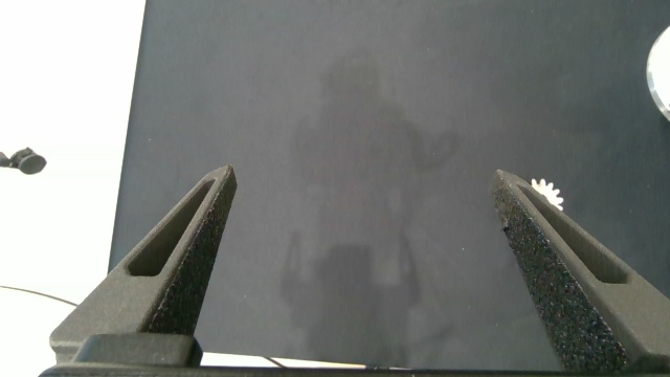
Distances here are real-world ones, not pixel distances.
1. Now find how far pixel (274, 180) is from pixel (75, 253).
Roughly 8.6 inches.
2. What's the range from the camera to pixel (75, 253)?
It's roughly 13.6 inches from the lens.
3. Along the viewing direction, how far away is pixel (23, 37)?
It's 15.2 inches away.
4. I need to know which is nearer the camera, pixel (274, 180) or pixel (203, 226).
The nearer one is pixel (203, 226).
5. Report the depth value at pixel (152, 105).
The camera is 14.4 inches from pixel (152, 105).
